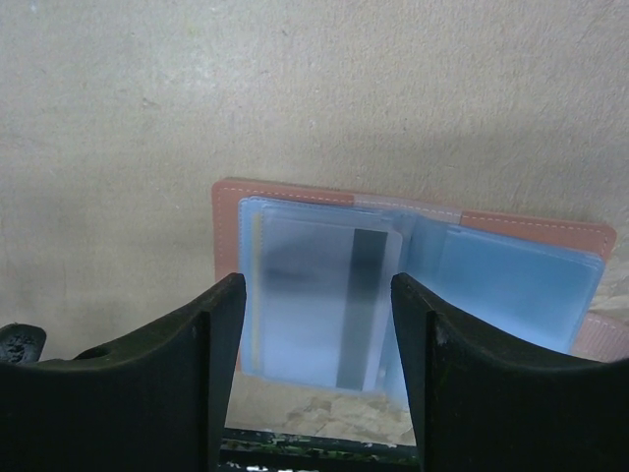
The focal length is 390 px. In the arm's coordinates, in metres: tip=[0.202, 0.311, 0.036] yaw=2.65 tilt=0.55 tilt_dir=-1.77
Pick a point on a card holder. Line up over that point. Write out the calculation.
Card holder: pixel (319, 265)
Going straight down, the gripper lands at: (323, 269)
Offset right in the picture ≈ -0.001 m
Offset up in the picture ≈ 0.003 m
Picture right, in the arm's axes = (cos(yaw), sin(yaw)) = (cos(2.65), sin(2.65)) = (-0.882, 0.472)
Picture up, in the arm's axes = (-sin(yaw), cos(yaw)) = (-0.472, -0.882)
Move = offset right × picture right + offset up × picture up = -0.001 × (-0.882, 0.472) + 0.003 × (-0.472, -0.882) = (-0.001, -0.003) m
Goal = tip + move = (0.202, 0.311) + (-0.001, -0.003) = (0.201, 0.308) m
Length of the move = √((-0.001)² + (-0.003)²) = 0.003 m
Already lined up (within 0.02 m)? 0.003 < 0.02, so yes
